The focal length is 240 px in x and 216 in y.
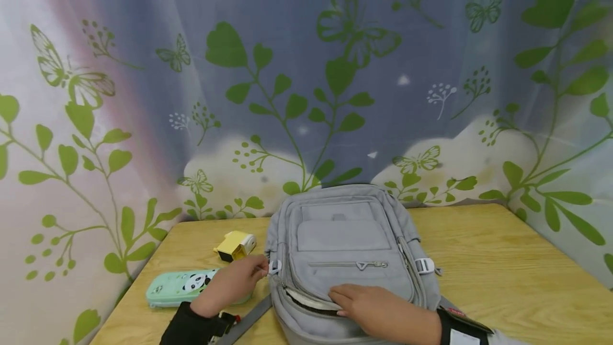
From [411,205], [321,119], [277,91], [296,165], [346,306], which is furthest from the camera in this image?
[411,205]

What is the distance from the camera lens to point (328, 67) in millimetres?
498

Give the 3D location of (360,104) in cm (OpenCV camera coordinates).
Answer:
(12.3, -17.2, 54.8)

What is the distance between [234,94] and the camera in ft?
1.666

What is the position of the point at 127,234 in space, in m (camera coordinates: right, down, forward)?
(-0.444, 0.171, 0.598)

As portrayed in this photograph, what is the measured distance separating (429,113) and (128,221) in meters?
0.779

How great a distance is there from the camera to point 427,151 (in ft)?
1.970

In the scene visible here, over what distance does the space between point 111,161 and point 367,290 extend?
2.075ft

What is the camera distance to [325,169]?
0.667 m

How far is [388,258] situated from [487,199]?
42.5 cm

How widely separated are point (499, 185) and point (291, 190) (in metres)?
0.587

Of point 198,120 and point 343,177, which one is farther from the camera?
point 343,177

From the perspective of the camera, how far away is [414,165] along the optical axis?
0.630 meters

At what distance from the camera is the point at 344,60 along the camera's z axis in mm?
492

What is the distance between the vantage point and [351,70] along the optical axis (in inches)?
19.92

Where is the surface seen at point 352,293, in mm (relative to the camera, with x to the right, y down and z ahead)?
(72, 209, 375)

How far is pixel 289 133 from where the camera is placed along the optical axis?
0.571 metres

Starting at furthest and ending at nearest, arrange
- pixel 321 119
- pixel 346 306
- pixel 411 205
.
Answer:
pixel 411 205 → pixel 321 119 → pixel 346 306

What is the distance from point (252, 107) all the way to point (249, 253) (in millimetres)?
399

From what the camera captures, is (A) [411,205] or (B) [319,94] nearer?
(B) [319,94]

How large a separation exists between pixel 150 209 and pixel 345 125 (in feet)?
1.901

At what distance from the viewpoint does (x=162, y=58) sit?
501 mm
